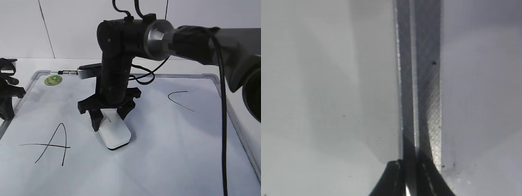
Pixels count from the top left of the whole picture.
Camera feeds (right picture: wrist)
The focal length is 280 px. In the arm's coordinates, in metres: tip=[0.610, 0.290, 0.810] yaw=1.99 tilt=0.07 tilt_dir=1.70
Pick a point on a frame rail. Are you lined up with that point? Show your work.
Frame rail: pixel (419, 83)
Spot straight below the gripper: (408, 161)
Gap right in the image ~ 0.005 m
Gap up in the image ~ 0.040 m
Image right, in the arm's axes = (cos(yaw), sin(yaw)) = (cos(1.99), sin(1.99)) = (-0.407, 0.913)
Image up, in the arm's axes = (-sin(yaw), cos(yaw)) = (-0.913, -0.407)
Move = gap right * image right + gap up * image up = 0.005 * (-0.407, 0.913) + 0.040 * (-0.913, -0.407) = (-0.039, -0.012) m
New position = tip + move = (0.610, 0.290) + (-0.039, -0.012) = (0.571, 0.278) m
Distance to move = sqrt((-0.039)**2 + (-0.012)**2) = 0.041 m
Lined up (within 0.02 m)? 0.041 >= 0.02, so no
